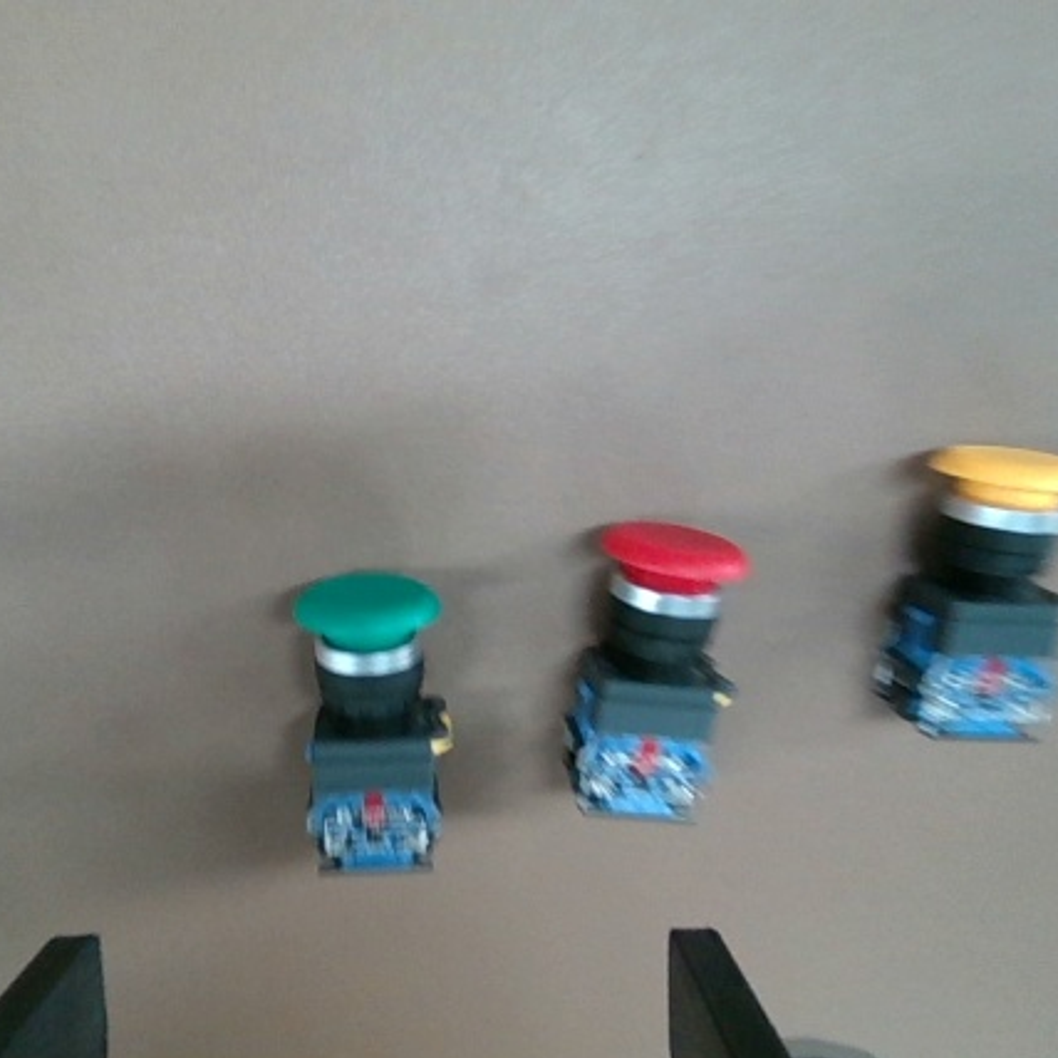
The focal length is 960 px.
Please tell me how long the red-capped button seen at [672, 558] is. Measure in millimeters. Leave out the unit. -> 37
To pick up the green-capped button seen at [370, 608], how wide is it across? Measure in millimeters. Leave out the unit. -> 37
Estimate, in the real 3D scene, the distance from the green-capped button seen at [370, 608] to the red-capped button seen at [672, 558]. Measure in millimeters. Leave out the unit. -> 77
